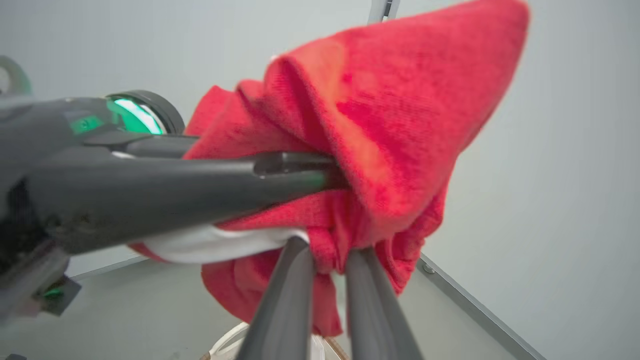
What's the depth to the spot at (555,215)? Use cm.
44.9 cm

Along the viewing direction, how far away is the spot at (446,318)? Use cm.
64.9 cm

How far away from the viewer does the spot at (153,27) sit? Use cm.
35.9 cm

checking depth order, the spot at (58,79) or the spot at (580,251) nearer the camera?
The spot at (58,79)

Distance of the spot at (279,119) from the lens? Use cm.
7.4 cm

Quick one: depth of the spot at (292,43)? Use cm.
49.9 cm

For the log: distance between the spot at (58,79) and the spot at (153,27)? Use cm.
15.2 cm

